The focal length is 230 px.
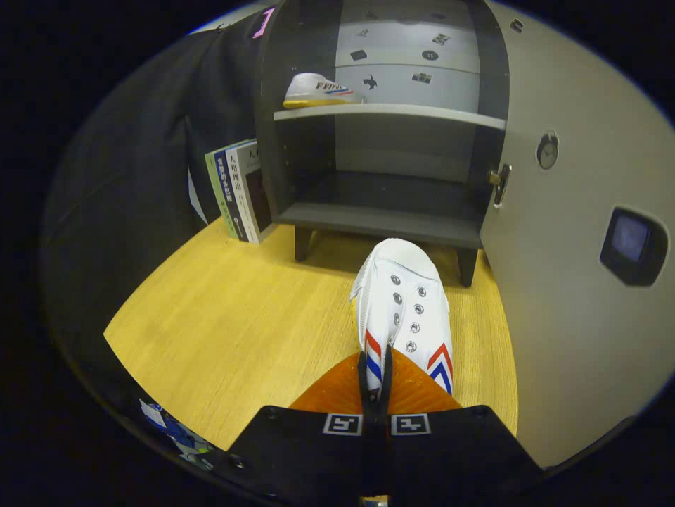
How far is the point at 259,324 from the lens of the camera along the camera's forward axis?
31.1 cm

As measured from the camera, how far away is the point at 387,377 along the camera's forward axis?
0.100 meters

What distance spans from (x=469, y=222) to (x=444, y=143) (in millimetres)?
262

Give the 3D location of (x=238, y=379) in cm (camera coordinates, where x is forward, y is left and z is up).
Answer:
(23.6, 13.8, -17.9)

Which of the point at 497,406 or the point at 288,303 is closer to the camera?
the point at 497,406

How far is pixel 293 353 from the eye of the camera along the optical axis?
27.1cm

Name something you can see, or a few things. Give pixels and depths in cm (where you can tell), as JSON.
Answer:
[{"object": "wooden tabletop", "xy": [233, 324], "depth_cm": 31.0}, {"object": "small latch", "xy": [500, 184], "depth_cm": 19.6}, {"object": "cabinet door", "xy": [584, 267]}, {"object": "white canvas shoe", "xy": [403, 303]}, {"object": "open shoe cabinet", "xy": [384, 218], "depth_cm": 33.6}, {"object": "round knob", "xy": [547, 150]}]

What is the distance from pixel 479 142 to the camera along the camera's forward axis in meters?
0.356

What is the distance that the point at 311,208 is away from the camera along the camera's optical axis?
380 mm

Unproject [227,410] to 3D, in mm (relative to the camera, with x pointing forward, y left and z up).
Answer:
(196, 153, -217)

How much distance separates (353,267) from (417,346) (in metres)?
0.265

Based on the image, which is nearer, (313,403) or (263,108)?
(313,403)

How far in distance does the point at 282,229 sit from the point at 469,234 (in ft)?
1.309

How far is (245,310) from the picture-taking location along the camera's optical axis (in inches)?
13.10

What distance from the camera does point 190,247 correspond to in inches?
19.47

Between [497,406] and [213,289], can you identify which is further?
[213,289]

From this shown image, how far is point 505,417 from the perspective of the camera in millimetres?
150

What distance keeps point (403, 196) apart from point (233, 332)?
38.5cm
